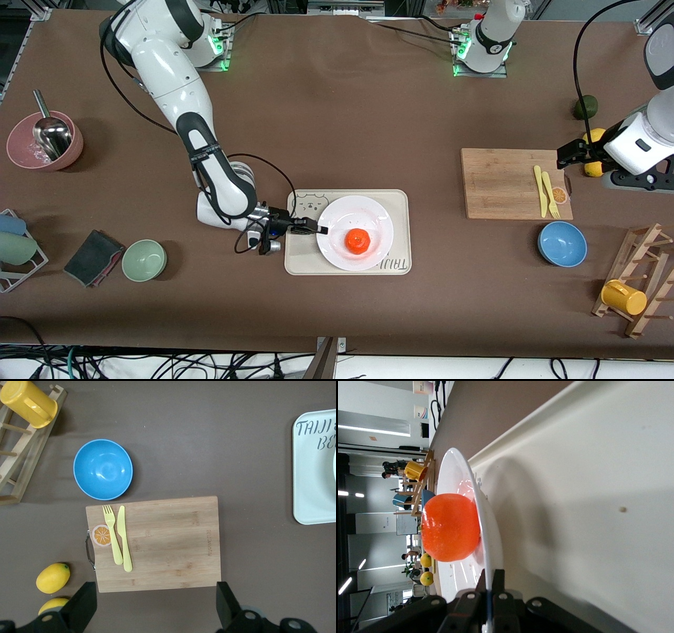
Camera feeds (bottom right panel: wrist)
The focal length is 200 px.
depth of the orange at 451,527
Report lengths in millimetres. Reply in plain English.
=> The camera sees the orange at 451,527 at a depth of 188 millimetres.
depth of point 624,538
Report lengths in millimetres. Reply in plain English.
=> The camera sees point 624,538 at a depth of 92 millimetres.
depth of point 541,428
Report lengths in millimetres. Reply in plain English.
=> The camera sees point 541,428 at a depth of 151 millimetres.
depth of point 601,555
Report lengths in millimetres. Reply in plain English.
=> The camera sees point 601,555 at a depth of 104 millimetres.
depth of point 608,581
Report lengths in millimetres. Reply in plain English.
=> The camera sees point 608,581 at a depth of 100 millimetres.
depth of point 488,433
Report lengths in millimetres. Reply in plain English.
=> The camera sees point 488,433 at a depth of 261 millimetres.
